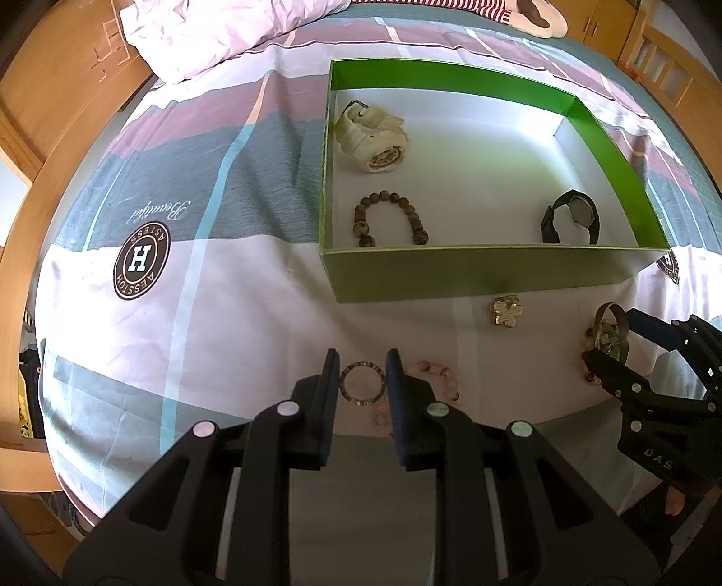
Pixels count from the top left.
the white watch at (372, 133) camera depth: 184 mm
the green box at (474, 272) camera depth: 143 mm
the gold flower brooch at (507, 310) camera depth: 170 mm
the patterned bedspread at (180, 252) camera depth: 202 mm
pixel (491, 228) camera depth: 201 mm
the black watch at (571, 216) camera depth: 207 mm
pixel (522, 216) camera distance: 206 mm
